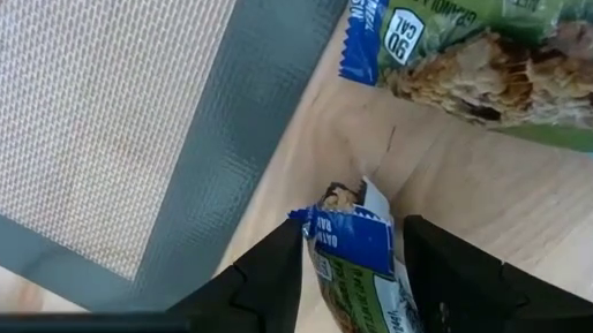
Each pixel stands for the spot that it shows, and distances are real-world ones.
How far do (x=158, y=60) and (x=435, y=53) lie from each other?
0.271 feet

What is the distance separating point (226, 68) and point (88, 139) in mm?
60

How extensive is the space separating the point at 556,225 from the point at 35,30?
0.579 ft

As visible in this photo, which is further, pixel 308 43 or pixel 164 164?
pixel 164 164

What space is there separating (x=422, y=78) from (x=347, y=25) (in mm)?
28

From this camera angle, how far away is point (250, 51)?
0.363 feet

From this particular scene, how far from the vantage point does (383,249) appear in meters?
0.10

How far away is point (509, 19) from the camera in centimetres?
7.2

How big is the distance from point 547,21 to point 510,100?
0.056 ft

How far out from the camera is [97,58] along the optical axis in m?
0.12

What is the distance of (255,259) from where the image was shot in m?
0.08

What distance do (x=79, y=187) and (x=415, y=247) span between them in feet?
0.41

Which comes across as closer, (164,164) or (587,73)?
(587,73)

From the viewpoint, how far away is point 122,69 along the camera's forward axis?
121 mm

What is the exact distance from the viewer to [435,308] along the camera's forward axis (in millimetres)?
84

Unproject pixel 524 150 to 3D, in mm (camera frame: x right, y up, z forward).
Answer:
(67, 5, 105)

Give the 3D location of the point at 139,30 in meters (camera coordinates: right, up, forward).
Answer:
(-0.048, 0.041, 0.115)

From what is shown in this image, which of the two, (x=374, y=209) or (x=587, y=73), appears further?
(x=374, y=209)

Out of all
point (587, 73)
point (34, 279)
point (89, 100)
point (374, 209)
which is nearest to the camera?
point (587, 73)

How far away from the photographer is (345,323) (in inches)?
4.12

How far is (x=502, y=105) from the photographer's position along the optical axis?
81mm

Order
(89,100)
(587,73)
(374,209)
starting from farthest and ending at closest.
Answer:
(89,100) → (374,209) → (587,73)

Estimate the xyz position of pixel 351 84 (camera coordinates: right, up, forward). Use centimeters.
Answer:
(1.6, 2.4, 10.8)
